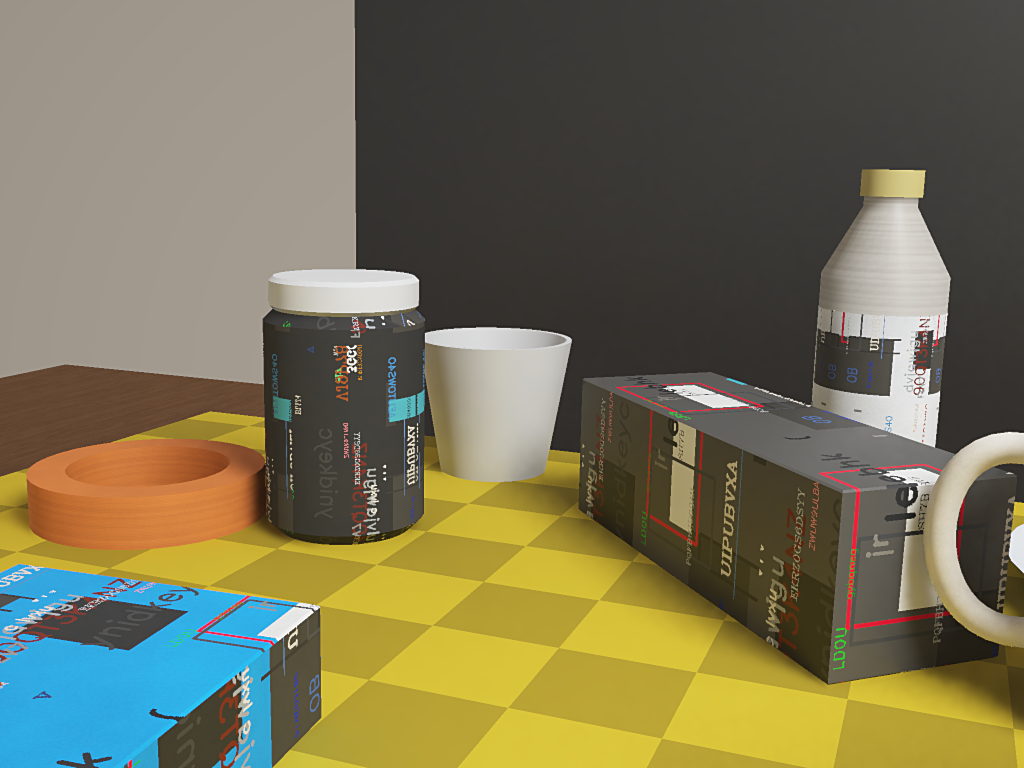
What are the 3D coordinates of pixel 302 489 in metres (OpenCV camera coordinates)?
(-0.093, 0.047, 0.501)

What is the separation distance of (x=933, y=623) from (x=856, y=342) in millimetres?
194

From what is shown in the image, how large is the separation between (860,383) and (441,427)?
22.3 centimetres

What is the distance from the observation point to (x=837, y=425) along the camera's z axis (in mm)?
462

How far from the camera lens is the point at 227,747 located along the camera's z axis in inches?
11.53

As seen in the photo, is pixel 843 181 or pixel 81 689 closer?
pixel 81 689

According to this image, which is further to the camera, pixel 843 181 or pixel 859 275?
pixel 843 181

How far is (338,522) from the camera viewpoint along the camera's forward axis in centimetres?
50.1

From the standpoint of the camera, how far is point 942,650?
15.49 inches

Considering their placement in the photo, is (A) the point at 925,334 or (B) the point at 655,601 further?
(A) the point at 925,334

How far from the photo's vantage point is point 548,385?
2.009 feet

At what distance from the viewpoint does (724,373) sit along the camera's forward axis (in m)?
0.877

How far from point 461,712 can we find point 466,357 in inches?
10.55

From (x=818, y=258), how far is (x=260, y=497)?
0.479m

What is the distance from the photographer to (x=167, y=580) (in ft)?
1.516

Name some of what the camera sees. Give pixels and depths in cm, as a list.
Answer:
- box [791, 519]: 39.4 cm

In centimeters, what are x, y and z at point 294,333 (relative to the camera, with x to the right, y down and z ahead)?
(-9.4, -2.2, 49.0)

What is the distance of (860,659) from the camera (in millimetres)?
381
